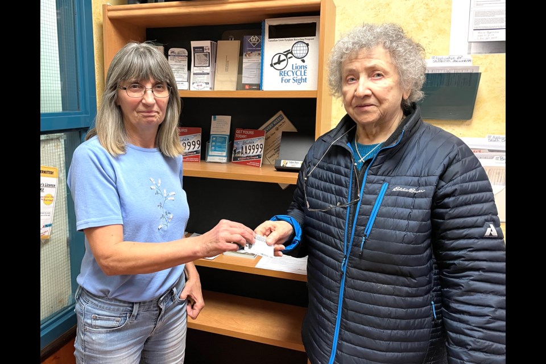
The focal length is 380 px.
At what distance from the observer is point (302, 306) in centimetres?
227

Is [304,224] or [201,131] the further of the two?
[201,131]

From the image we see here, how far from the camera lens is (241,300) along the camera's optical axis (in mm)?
2326

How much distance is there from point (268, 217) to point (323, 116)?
29.2 inches

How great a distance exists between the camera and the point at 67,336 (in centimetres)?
193

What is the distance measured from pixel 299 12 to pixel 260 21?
288 millimetres

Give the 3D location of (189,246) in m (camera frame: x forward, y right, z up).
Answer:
(1.22, -0.27, -0.21)

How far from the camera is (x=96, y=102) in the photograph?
6.81ft

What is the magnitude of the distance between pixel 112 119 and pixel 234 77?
2.99 feet

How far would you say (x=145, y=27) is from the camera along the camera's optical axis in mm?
2266

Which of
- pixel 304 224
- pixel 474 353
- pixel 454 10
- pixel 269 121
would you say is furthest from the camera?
pixel 269 121

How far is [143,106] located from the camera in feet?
4.29

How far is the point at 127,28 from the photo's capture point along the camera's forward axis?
7.02 feet

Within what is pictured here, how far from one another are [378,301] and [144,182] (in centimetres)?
88

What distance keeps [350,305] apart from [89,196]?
2.99ft

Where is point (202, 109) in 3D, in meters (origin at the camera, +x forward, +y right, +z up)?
(2.31, -0.43, 0.44)

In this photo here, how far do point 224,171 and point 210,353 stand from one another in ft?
4.18

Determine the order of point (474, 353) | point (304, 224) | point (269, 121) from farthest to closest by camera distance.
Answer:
point (269, 121) → point (304, 224) → point (474, 353)

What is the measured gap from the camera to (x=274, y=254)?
143cm

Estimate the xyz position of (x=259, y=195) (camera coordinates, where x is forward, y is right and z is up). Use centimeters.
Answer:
(227, -8, -8)

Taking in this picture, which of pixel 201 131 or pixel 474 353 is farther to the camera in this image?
pixel 201 131

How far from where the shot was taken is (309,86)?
6.14 ft

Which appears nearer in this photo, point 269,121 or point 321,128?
point 321,128
